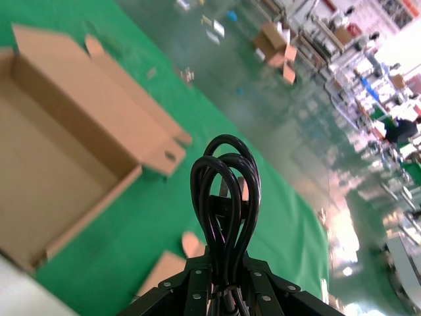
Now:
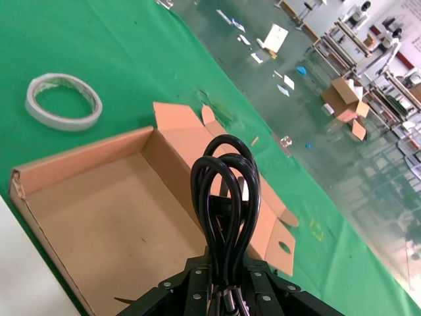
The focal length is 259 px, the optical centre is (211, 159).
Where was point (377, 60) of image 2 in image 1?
[305, 3]
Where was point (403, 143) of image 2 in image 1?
[329, 84]
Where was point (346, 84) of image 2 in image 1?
[274, 28]
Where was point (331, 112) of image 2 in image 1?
[263, 57]
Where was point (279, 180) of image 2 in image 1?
[176, 107]
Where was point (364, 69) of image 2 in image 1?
[293, 12]
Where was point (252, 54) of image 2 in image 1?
[178, 0]
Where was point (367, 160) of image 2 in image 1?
[300, 103]
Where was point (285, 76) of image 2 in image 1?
[215, 21]
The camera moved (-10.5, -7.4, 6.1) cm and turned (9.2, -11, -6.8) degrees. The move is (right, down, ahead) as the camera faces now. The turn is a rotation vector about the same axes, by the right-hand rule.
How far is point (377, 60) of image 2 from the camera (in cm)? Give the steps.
Match in image 1: (305, 3)
Lens distortion: small
With the camera's turn undone = (305, 3) rotated by (-9.2, 11, 6.8) degrees = (372, 58)
Parallax in x = 372 - 377 = -5 px, too small to triangulate
Depth by eye ≈ 596.0 cm
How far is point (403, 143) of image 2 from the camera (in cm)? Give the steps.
Match in image 1: (329, 84)
Lens distortion: small
With the camera's turn undone = (329, 84) rotated by (-9.2, 11, 6.8) degrees = (397, 140)
Parallax in x = 397 - 403 = -6 px, too small to triangulate
Depth by eye ≈ 596.7 cm
